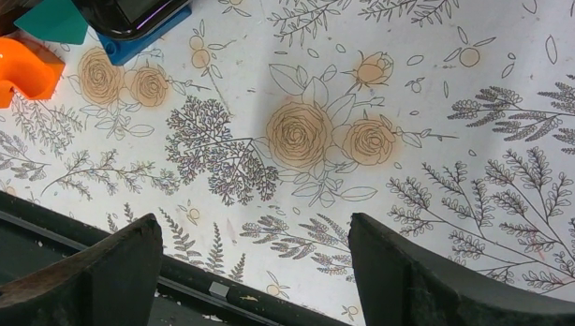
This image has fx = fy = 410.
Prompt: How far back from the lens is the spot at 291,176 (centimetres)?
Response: ~24.8 cm

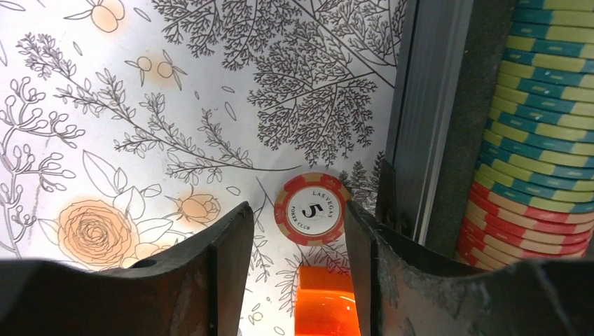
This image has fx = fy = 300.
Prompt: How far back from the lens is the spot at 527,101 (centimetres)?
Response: ~8.2 cm

